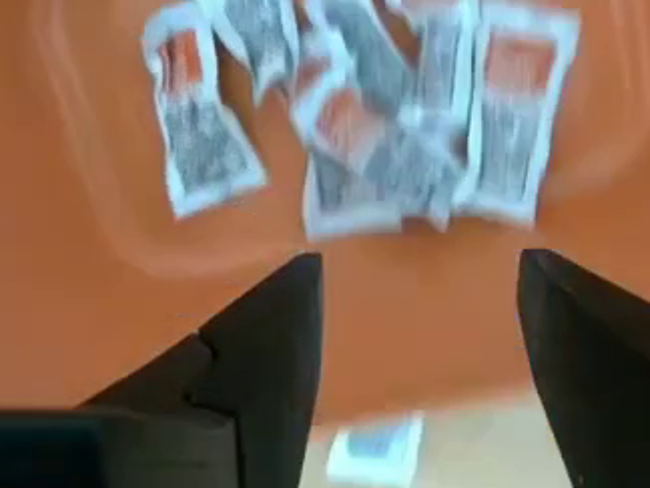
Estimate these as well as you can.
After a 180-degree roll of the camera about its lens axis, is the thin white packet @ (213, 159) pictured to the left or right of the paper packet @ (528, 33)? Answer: Right
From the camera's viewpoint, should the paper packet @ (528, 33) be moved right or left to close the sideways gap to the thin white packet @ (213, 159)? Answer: Left
